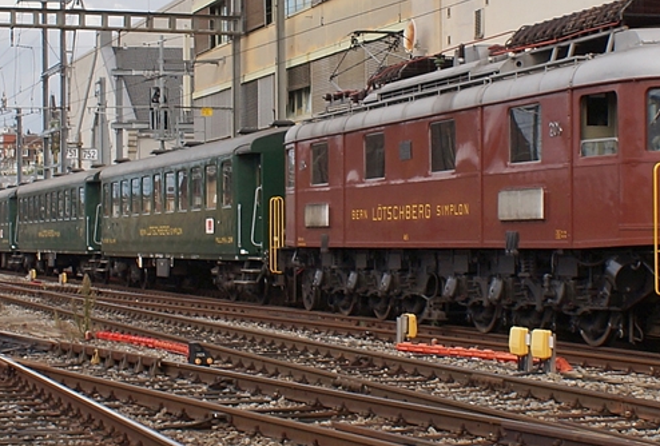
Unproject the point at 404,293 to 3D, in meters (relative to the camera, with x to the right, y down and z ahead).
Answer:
(1.10, 1.03, 20.43)

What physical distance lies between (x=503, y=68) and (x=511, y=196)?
1.81m

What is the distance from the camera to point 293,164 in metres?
24.5

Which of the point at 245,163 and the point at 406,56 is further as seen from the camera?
the point at 406,56

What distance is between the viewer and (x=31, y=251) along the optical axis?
46757mm

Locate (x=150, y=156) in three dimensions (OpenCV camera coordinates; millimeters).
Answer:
(-4384, -1650, 34693)

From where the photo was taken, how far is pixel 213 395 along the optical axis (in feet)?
44.2

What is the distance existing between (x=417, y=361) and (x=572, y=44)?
14.0ft

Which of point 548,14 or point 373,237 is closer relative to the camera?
point 373,237

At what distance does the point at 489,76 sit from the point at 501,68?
0.97 ft

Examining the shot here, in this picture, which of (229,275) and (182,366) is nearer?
(182,366)

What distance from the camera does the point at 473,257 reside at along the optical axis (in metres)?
18.2

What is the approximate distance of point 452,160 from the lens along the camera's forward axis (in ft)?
59.1

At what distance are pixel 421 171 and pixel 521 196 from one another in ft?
9.35

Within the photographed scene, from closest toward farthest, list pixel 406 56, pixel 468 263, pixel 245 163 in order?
pixel 468 263 < pixel 245 163 < pixel 406 56

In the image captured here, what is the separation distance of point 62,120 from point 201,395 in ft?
136

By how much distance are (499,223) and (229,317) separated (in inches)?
324

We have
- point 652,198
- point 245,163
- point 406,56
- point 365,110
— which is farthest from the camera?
point 406,56

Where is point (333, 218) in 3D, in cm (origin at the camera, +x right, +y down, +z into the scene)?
(6, -8, 2232)

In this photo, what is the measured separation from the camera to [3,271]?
53.4 meters

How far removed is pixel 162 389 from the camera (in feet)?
46.7

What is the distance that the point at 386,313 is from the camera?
21.6 metres

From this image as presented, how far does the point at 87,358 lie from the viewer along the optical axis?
17300 millimetres
